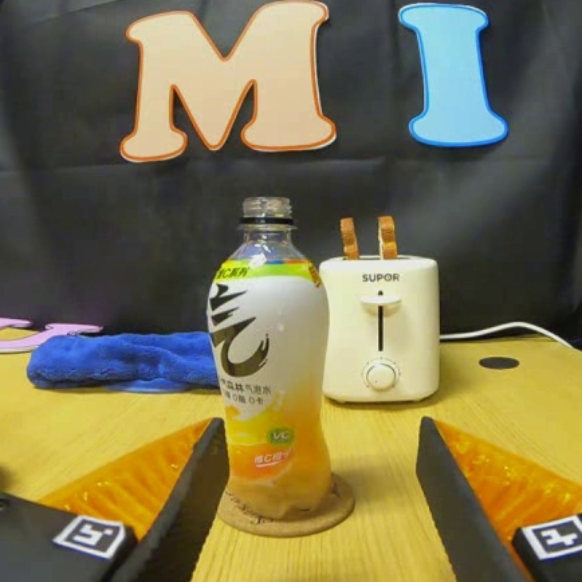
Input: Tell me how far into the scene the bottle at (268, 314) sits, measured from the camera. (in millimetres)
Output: 196
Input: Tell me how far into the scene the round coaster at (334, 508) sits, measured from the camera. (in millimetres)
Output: 230
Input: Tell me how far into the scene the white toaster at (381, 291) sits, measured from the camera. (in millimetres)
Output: 444
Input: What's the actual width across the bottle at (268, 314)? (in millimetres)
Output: 55
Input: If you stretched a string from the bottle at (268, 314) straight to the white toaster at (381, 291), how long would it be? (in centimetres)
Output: 26.1
